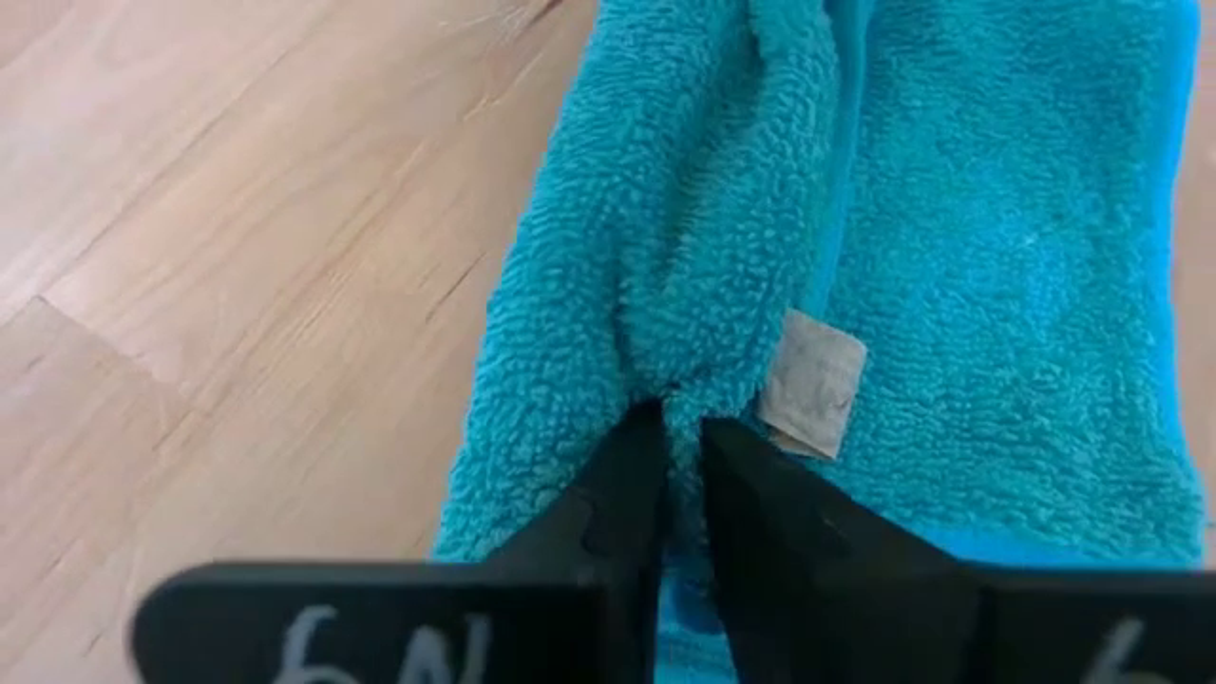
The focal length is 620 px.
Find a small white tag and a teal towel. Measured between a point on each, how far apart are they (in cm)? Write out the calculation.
Small white tag: pixel (808, 392), depth ~ 11.4 cm
Teal towel: pixel (884, 164), depth ~ 13.0 cm
Gap across the image ~ 5.2 cm
Depth gap = 13.0 - 11.4 = 1.6 cm
Straight-line distance = sqrt(gap across the image**2 + depth gap**2) = sqrt(5.2**2 + 1.6**2) = 5.4 cm
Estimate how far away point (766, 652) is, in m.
0.072
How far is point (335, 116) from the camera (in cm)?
12.8
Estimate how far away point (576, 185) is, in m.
0.107
